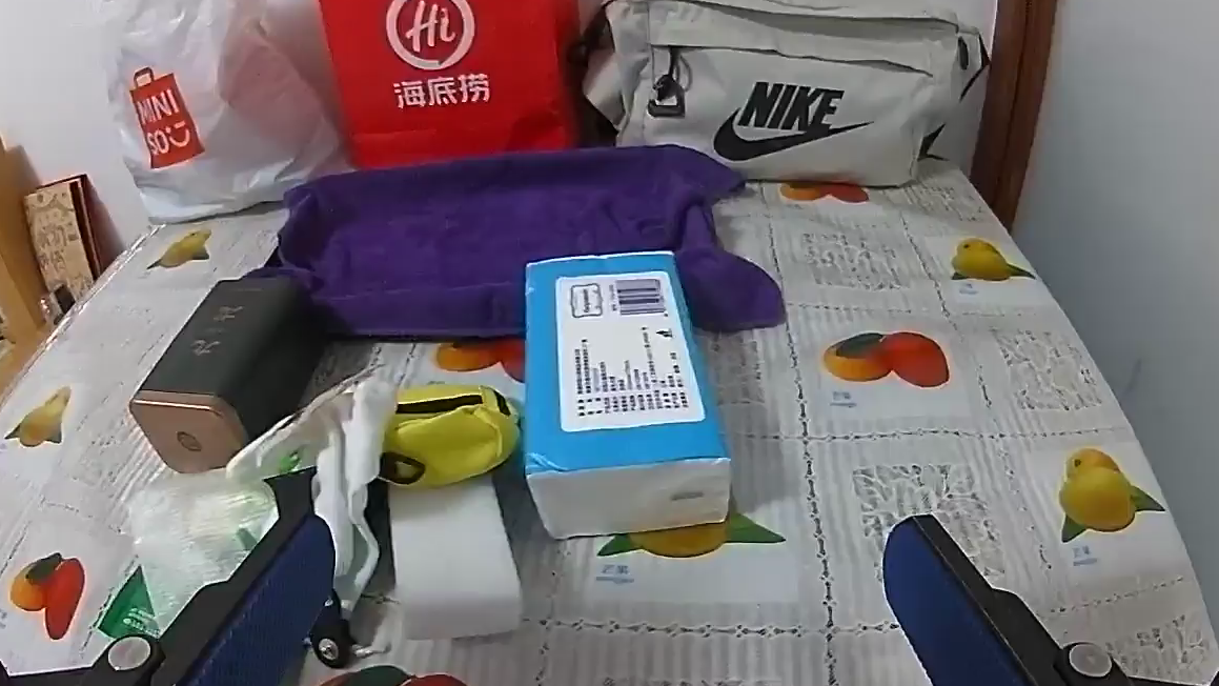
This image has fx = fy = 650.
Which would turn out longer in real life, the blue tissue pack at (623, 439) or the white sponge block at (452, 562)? The blue tissue pack
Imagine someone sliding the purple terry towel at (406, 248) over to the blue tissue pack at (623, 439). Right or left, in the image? Right
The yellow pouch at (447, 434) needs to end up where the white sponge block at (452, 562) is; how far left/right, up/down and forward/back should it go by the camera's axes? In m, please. 0.003 m to the right; 0.054 m down; 0.012 m back
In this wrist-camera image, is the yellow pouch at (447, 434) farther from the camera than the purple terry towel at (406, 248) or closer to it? Closer
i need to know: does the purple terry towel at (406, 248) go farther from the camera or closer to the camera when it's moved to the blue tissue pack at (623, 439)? Closer
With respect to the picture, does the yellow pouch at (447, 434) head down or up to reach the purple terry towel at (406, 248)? Up
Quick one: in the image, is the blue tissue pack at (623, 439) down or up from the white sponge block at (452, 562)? Up
